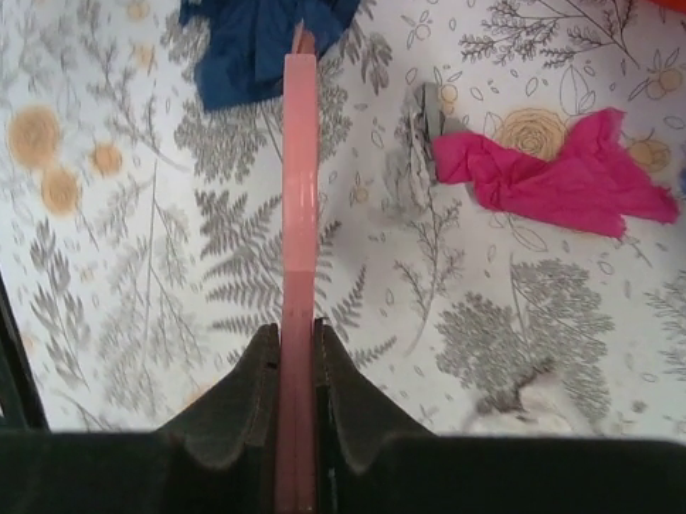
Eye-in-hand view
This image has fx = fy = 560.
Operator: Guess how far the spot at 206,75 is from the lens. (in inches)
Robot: 12in
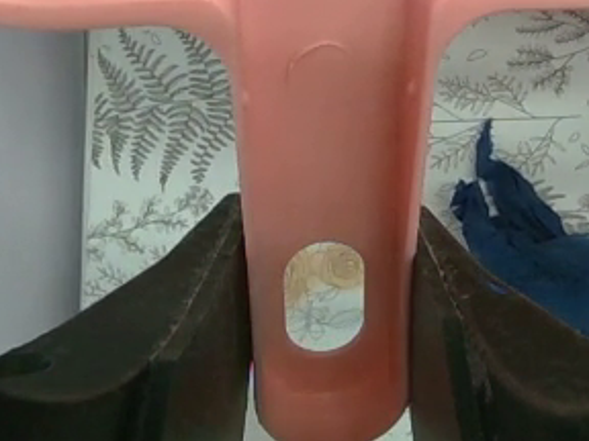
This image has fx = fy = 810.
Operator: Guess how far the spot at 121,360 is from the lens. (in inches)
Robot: 3in
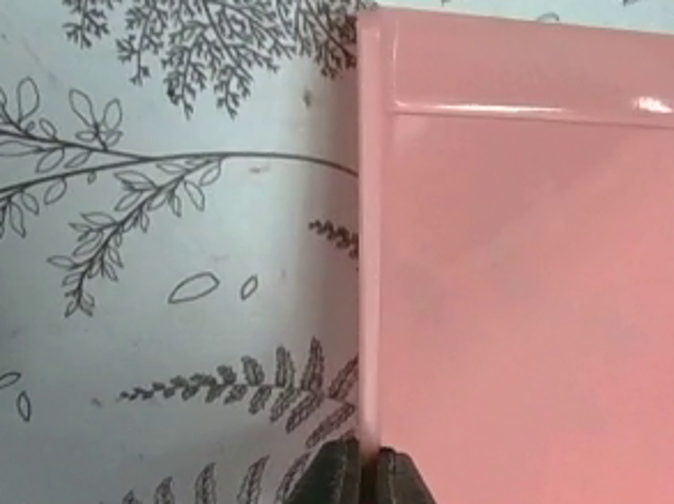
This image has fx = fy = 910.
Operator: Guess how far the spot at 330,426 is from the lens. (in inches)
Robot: 7in
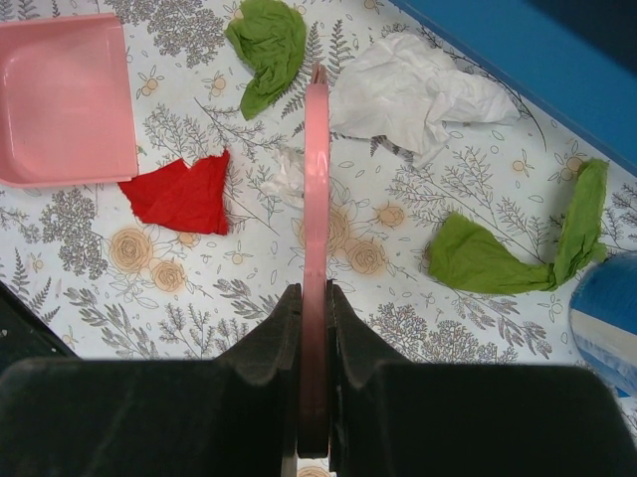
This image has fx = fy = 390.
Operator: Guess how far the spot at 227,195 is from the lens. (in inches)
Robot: 13in
